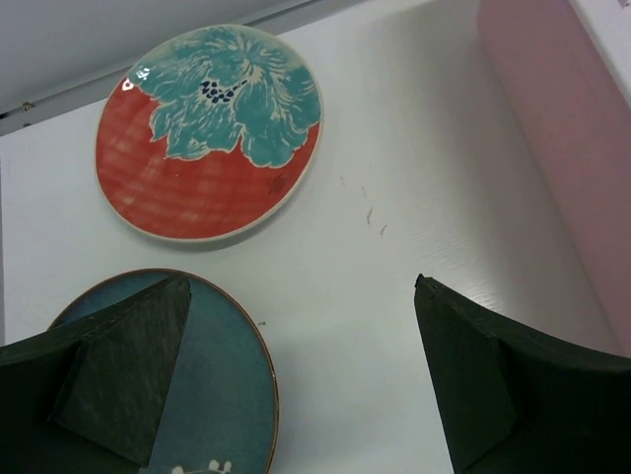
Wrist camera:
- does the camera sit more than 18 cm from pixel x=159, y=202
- yes
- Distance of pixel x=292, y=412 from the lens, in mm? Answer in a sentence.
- The camera sees pixel x=292, y=412 at a depth of 294 mm.
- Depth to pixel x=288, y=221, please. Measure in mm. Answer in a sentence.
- In this image, the depth of pixel x=288, y=221 is roughly 336 mm.
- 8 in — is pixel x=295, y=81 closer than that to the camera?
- no
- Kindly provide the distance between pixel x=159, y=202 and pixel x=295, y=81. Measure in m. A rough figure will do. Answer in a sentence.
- The distance of pixel x=159, y=202 from pixel x=295, y=81 is about 0.16 m.
